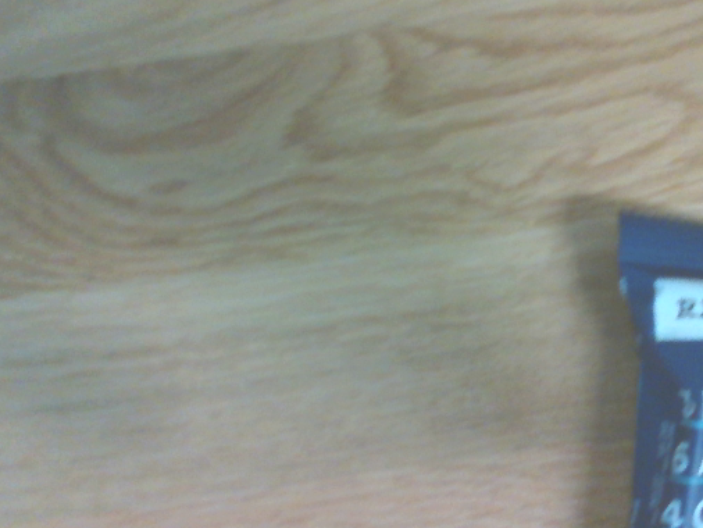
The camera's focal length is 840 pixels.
Prompt: camera to point [135, 267] distance pls
Response: Depth: 8.0 in.

Prompt: Estimate the distance between the camera and point [645, 386].
Response: It's about 7.5 in away.

Prompt: Find the depth of point [696, 202].
Response: Approximately 7.8 in.

Prompt: How far does the camera sit from point [630, 166]?
Response: Looks like 7.9 in.

Prompt: Estimate the distance between the camera and point [500, 49].
Response: Its depth is about 8.0 in.

